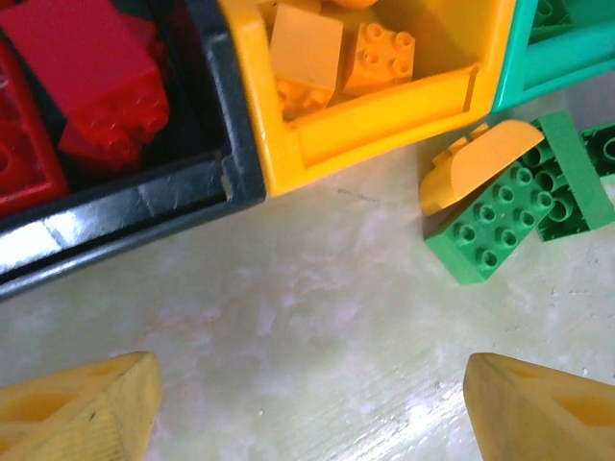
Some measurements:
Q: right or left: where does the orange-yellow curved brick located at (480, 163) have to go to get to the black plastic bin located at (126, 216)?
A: left
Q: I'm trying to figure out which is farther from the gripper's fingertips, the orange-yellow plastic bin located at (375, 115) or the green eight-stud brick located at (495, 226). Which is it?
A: green eight-stud brick
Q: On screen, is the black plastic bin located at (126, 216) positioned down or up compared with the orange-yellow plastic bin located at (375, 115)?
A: down
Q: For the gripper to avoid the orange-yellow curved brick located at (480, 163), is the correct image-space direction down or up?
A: down
